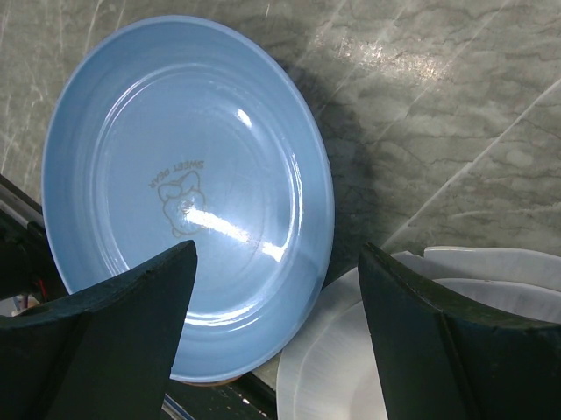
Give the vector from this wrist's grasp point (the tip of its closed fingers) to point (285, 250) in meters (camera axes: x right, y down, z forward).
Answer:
(0.004, 0.004, 0.032)

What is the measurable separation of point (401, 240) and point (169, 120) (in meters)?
0.151

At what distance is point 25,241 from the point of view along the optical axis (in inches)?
15.38

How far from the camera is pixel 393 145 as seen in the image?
178 mm

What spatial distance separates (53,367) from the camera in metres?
0.061

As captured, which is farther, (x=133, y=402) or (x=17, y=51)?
(x=17, y=51)

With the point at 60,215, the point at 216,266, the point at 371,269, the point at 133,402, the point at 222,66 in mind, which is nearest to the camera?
the point at 133,402

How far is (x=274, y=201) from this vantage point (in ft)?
0.601

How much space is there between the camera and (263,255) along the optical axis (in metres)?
0.190

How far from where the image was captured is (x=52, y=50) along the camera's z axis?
12.47 inches

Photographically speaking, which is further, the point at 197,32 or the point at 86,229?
the point at 86,229

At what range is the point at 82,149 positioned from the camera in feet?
0.748

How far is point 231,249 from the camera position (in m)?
0.199

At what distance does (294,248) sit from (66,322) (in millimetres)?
121

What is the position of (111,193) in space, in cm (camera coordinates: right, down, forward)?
(-11.9, -1.0, 23.2)

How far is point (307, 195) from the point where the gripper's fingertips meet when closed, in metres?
0.034

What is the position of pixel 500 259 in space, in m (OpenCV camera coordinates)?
(0.077, 0.019, 0.124)

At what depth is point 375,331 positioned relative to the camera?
4.70 inches

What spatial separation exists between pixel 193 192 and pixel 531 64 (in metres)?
0.179

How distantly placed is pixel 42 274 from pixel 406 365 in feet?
1.391

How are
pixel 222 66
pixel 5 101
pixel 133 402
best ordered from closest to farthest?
pixel 133 402
pixel 222 66
pixel 5 101

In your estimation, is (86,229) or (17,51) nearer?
(86,229)

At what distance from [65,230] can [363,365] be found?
20.7cm

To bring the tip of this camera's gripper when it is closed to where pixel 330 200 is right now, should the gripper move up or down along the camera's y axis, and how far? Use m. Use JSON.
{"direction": "up", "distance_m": 0.022}

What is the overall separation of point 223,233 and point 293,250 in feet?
0.154

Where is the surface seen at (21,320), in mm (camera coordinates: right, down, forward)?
(-50, 21, 63)

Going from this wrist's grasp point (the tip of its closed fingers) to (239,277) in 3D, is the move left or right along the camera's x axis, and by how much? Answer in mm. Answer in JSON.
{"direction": "left", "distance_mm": 22}
